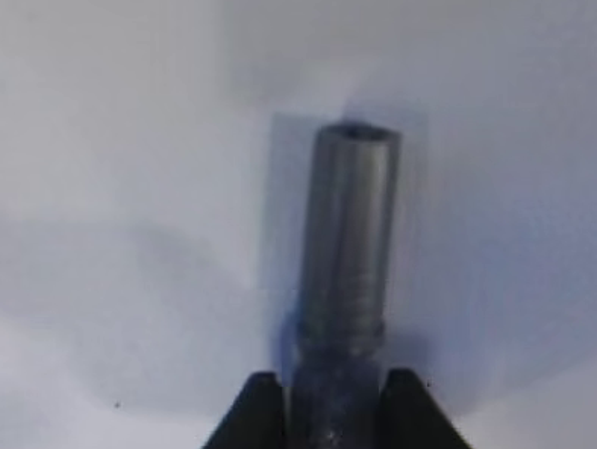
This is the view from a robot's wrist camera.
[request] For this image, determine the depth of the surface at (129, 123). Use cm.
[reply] about 11.3 centimeters
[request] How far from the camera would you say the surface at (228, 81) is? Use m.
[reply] about 0.109 meters
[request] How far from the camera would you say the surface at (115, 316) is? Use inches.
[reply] about 4.9 inches
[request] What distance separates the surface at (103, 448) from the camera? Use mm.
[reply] about 133 millimeters
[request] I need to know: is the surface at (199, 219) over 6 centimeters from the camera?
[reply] yes
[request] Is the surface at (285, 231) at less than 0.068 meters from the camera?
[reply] no
